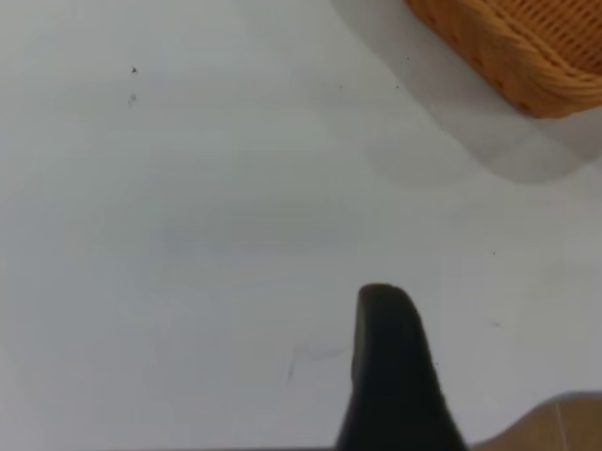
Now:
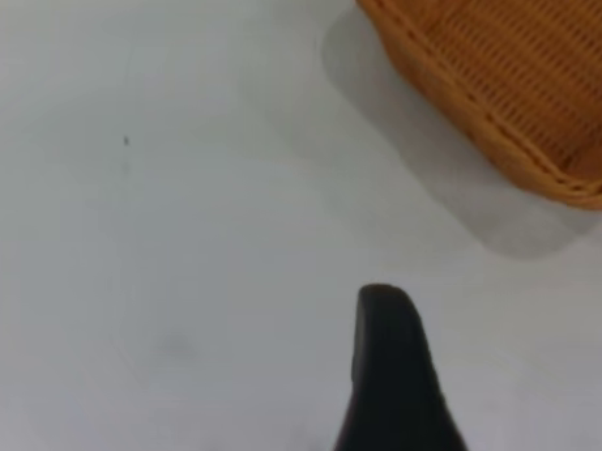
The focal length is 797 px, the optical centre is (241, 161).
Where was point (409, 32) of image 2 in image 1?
out of view
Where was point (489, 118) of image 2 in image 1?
[498, 15]
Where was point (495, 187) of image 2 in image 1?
[501, 115]
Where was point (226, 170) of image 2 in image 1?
[229, 92]
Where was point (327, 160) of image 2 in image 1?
[331, 85]
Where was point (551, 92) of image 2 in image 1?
[558, 24]
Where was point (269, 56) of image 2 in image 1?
out of view
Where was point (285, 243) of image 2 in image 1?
[287, 161]
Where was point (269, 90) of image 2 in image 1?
[275, 20]
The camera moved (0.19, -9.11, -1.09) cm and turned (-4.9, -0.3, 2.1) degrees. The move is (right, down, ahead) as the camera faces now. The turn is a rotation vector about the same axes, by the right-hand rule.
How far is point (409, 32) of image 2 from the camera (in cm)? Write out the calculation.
Same point in image 1: out of view, so can't triangulate
Depth by eye: about 42.7 cm
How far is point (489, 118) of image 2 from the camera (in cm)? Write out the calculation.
Same point in image 1: (498, 15)
Lens distortion: small
Without the rotation = (498, 15) rotated by (4.9, 0.3, -2.1) degrees = (501, -67)
Disparity in y = -67 - 118 = -185 px
Pixels from centre = -67 - 161 = -228 px
Depth = (focal length * move down - pixels from centre * move ahead) / disparity = (797 * (-9.11) - (-228) * (-1.09)) / (-185) = (-7260.67 - 248.52) / (-185) = -7509.19 / (-185) = 40.6 cm
